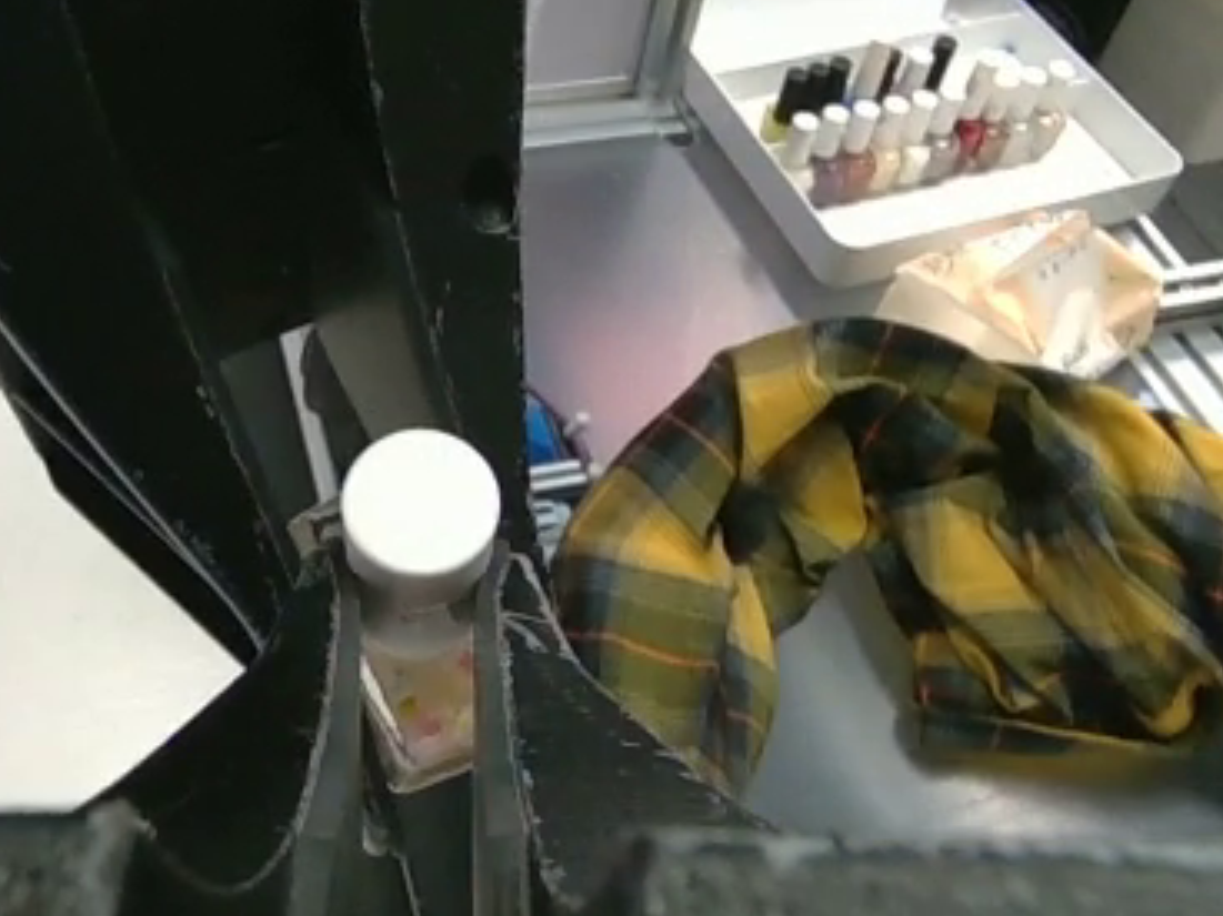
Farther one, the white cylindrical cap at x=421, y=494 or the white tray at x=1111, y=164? The white tray.
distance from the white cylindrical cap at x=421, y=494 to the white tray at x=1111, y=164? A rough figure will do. 86 centimetres.
